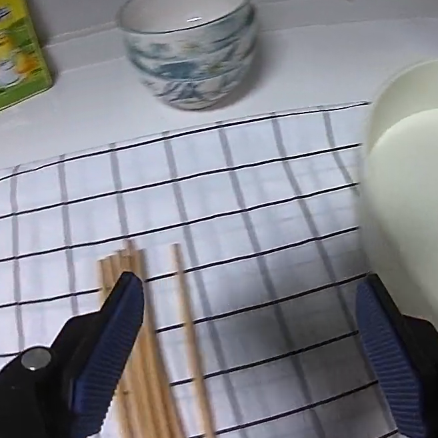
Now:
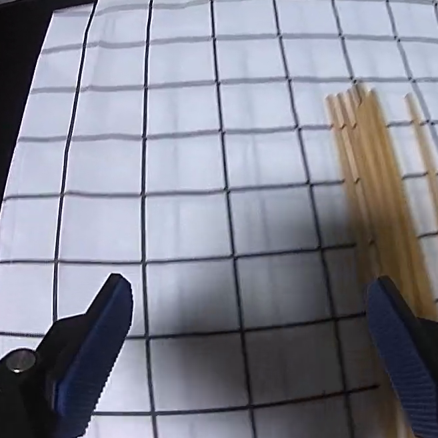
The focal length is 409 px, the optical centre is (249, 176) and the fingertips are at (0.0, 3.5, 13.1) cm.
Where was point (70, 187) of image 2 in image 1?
out of view
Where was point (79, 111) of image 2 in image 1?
out of view
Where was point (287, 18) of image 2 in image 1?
[72, 181]
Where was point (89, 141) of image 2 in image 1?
out of view
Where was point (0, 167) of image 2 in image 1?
out of view
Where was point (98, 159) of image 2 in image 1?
out of view
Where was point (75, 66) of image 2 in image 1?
out of view
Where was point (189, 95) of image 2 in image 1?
out of view
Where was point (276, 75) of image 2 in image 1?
[58, 245]
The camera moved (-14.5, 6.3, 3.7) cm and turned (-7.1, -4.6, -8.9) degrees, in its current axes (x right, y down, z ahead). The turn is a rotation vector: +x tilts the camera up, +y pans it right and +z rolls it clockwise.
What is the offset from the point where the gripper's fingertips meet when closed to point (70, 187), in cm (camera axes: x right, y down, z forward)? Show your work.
Same point in image 1: out of view, so can't triangulate
Depth by eye ≈ 21.5 cm
Right of the camera ≈ -10.1 cm
Down from the camera ≈ 0.6 cm
From the fingertips = (right, down, depth) − fingertips = (-10.1, 0.6, 21.5) − (0.0, 3.5, 13.1) = (-10.1, -2.9, 8.4) cm
Between the fingers? no
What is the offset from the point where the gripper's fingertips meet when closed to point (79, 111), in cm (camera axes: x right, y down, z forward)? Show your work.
Same point in image 1: out of view, so can't triangulate
Depth by eye ≈ 24.0 cm
Right of the camera ≈ -10.8 cm
Down from the camera ≈ -4.1 cm
From the fingertips = (right, down, depth) − fingertips = (-10.8, -4.1, 24.0) − (0.0, 3.5, 13.1) = (-10.8, -7.6, 10.9) cm
Between the fingers? no
